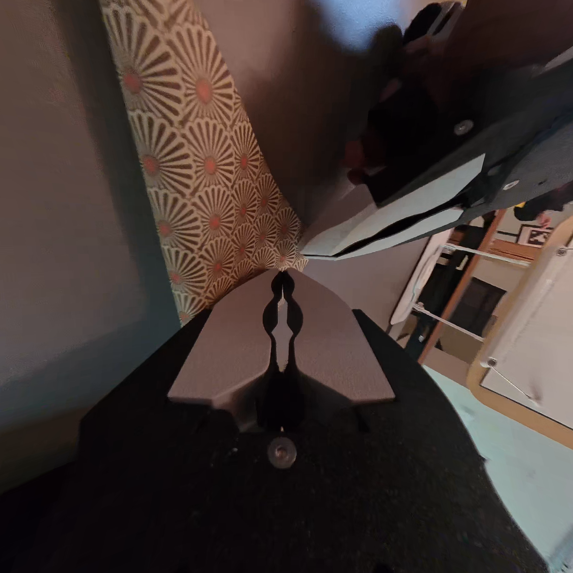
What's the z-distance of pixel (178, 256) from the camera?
The depth is 84 millimetres.
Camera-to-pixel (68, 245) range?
About 70 millimetres.
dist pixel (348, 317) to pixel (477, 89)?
My estimate is 95 millimetres.
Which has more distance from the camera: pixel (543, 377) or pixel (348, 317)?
I think pixel (543, 377).
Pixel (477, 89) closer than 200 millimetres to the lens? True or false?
true
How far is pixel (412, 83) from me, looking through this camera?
Maybe 102 millimetres.
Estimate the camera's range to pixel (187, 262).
Maybe 86 millimetres.
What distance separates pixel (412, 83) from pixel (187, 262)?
roughly 119 millimetres
